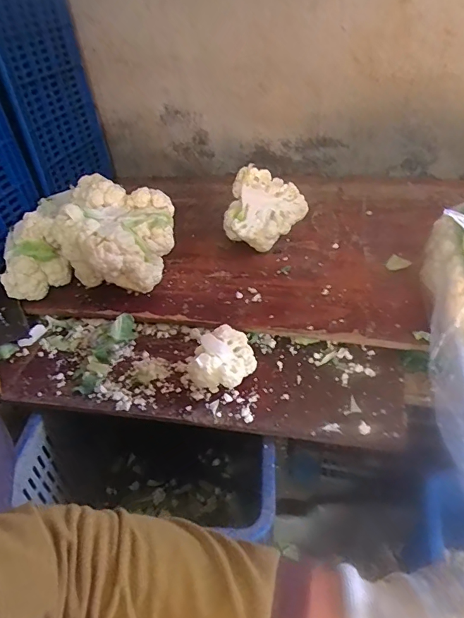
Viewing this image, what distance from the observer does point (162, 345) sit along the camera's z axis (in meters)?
0.716

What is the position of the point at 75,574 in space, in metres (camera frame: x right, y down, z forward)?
(-0.101, 0.171, 0.282)

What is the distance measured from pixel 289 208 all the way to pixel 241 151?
36.4 cm

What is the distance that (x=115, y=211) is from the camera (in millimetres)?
788

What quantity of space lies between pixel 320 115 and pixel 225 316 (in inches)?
24.57

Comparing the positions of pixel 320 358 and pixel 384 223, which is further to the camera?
pixel 384 223

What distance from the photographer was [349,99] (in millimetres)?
1012

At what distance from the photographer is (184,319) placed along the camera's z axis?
71.9 centimetres

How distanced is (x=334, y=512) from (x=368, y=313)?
354 millimetres

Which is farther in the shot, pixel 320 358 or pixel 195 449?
pixel 195 449

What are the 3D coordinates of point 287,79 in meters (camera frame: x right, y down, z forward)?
(0.128, -0.531, 1.016)

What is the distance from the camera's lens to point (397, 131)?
1032mm

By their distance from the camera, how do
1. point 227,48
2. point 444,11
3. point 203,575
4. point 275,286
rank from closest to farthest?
point 203,575, point 275,286, point 444,11, point 227,48

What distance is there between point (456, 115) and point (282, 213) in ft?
1.610

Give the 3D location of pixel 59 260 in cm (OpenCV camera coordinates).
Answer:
(-32.6, -9.1, 82.7)

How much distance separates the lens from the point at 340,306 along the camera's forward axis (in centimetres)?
70.7

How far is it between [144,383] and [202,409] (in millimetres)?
107

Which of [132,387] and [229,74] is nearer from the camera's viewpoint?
[132,387]

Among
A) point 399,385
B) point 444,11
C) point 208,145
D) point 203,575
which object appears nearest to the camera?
point 203,575

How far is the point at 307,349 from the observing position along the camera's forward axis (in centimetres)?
66.5

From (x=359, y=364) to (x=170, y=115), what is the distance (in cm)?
84.1

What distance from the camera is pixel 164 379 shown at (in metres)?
0.651

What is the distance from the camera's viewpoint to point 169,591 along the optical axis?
0.941 feet
